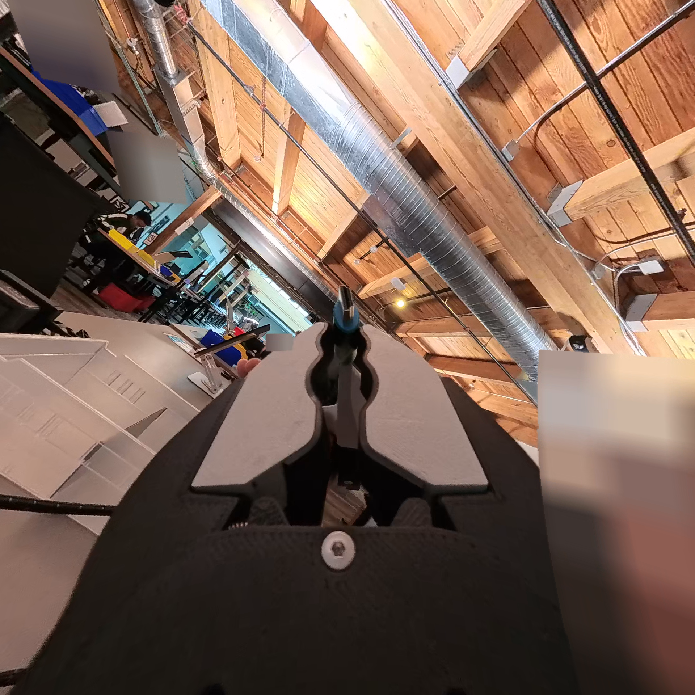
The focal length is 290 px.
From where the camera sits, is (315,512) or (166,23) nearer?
(315,512)

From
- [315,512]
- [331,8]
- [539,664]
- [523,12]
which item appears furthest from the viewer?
[331,8]

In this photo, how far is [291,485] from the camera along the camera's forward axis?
68 mm

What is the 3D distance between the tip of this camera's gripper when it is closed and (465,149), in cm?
257.5

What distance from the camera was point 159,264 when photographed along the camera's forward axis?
14.166 ft

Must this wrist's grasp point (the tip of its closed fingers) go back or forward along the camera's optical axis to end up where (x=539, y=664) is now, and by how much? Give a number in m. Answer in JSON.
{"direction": "back", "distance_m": 0.106}

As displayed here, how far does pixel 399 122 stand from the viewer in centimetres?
289.2

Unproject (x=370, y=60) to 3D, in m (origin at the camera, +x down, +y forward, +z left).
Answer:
(-1.969, 2.004, -0.160)

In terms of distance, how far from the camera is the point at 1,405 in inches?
11.11

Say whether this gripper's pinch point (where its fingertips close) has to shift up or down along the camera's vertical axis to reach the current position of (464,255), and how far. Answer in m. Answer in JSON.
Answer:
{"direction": "up", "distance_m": 0.809}

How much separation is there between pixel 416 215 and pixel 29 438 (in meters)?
2.67

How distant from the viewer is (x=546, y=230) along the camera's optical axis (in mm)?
2387

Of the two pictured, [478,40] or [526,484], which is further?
[478,40]

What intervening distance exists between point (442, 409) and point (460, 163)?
262.7cm

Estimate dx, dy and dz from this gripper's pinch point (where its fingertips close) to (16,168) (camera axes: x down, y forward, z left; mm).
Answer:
(-401, 522, 755)

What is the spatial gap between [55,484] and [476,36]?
2.72 meters

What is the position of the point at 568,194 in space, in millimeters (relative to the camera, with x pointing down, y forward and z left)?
(-1201, 2285, -1734)

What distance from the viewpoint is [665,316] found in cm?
237.2

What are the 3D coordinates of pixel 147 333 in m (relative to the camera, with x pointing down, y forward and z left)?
(-0.063, 1.288, 0.882)

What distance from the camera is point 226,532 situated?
0.05m

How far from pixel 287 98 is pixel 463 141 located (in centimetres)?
146.8

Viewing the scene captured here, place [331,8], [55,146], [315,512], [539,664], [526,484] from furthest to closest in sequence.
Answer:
[55,146], [331,8], [315,512], [526,484], [539,664]

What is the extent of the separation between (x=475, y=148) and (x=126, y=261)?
4.32 metres

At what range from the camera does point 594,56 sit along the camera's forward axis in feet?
5.60

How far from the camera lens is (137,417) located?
477 millimetres

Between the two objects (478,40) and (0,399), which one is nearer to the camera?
(0,399)

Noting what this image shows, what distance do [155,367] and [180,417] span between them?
0.59 metres
